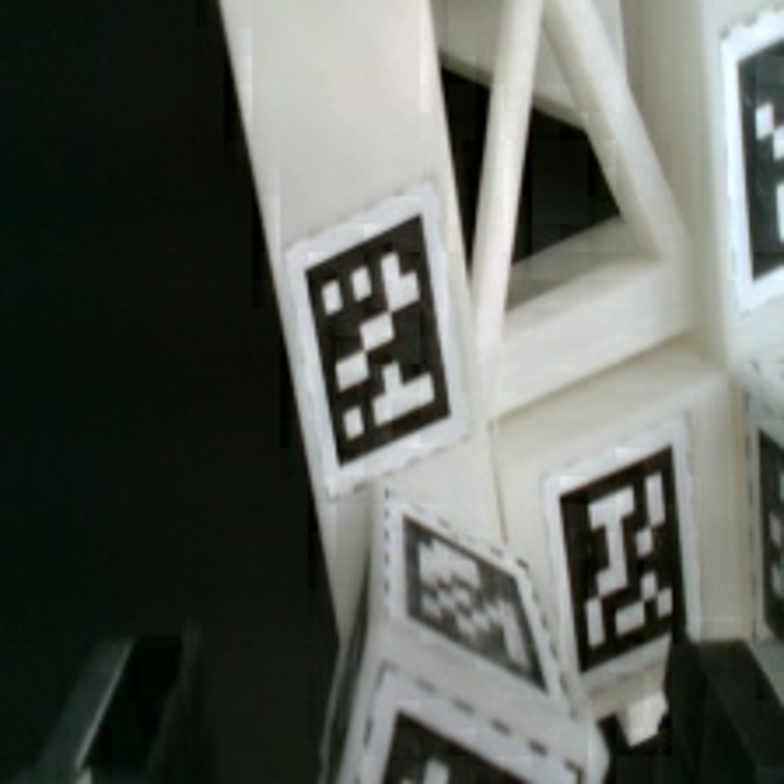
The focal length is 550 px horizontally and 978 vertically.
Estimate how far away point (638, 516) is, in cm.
9.6
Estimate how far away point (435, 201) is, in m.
0.086
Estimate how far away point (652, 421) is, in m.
0.094
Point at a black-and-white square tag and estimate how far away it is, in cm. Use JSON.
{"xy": [372, 292], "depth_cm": 8.8}
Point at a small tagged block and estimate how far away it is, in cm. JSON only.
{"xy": [449, 670], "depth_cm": 6.5}
